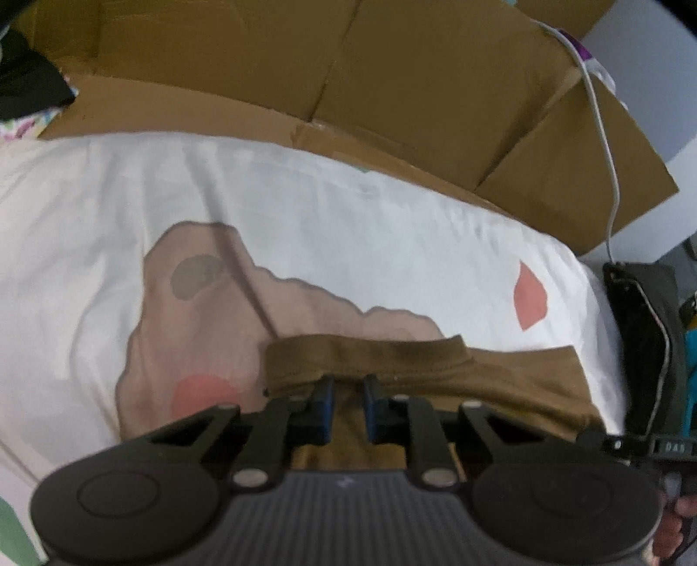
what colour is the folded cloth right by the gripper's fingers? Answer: it's brown.
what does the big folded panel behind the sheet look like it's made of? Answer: cardboard
Find the distance between the brown garment @ column 418, row 370 and the camera. Measure in inches. Leave out the unit. Answer: 6.3
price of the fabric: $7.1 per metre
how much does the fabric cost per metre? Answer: $7.1 per metre
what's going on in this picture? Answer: a black gripper is held over a folded piece of fabric lying on a patterned sheet, with a big sheet of packaging material behind it and part of someone's hand at the right edge.
